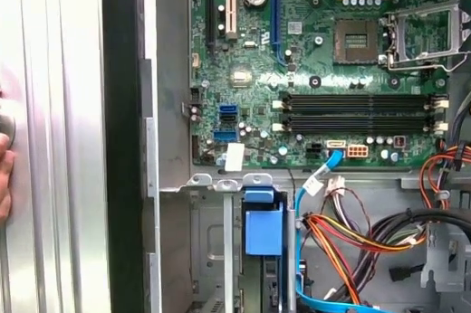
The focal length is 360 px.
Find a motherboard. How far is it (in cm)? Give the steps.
Location: (293, 81)
Edges: (191, 76), (446, 76)
Size in the image = 446 − 191 = 255 px
Actual size ≈ 24.3 cm
Distance = focal length × actual size ÷ size in the image = 360 × 24.3 ÷ 255 = 34.3 cm
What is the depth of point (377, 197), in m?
0.358
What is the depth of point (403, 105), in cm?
33.3
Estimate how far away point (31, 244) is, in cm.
37.9
